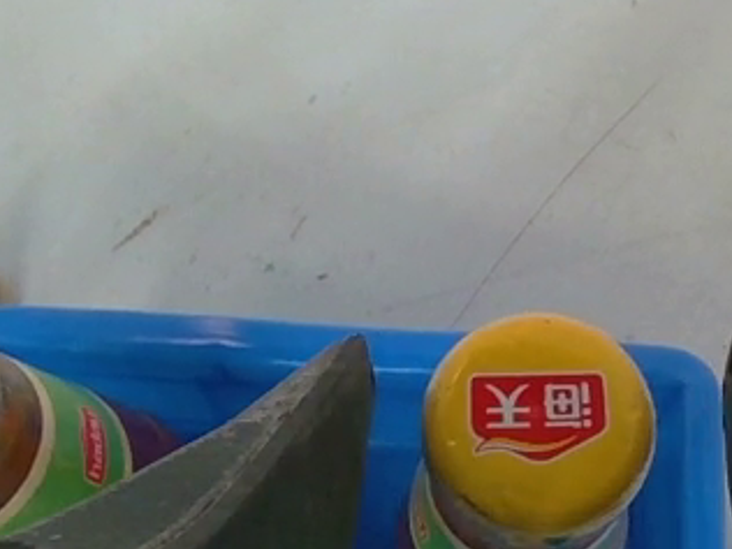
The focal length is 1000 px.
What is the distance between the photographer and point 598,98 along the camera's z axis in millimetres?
383

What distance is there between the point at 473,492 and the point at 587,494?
16 millimetres

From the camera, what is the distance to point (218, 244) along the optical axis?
0.373 metres

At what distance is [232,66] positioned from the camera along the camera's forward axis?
40.3 centimetres

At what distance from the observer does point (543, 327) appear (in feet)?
0.474

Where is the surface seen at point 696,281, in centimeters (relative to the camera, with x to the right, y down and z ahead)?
(12.0, 0.3, 34.9)

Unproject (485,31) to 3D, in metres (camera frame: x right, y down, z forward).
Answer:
(0.049, -0.098, 0.400)

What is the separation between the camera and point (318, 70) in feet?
1.309

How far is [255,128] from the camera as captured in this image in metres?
0.390

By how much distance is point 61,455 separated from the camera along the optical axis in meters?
0.182

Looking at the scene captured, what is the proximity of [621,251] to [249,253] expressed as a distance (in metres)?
0.134

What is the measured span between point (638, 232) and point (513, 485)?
24.1cm

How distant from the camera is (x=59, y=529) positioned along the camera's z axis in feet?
0.288

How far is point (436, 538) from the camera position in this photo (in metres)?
0.175

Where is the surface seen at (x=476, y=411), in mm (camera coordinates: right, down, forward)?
(16, 19, 139)

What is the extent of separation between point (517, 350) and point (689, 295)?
0.226 metres

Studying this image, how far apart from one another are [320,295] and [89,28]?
0.148 metres
